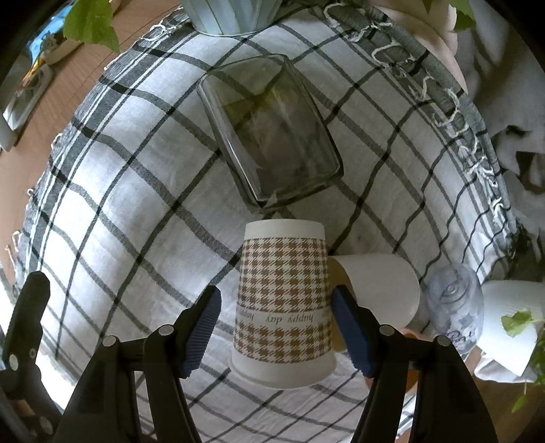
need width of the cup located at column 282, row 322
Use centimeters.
5.2 cm
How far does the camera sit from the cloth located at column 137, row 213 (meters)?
0.140 m
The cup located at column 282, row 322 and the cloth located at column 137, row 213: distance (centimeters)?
13.5 cm
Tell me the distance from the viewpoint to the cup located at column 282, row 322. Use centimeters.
9.8 cm
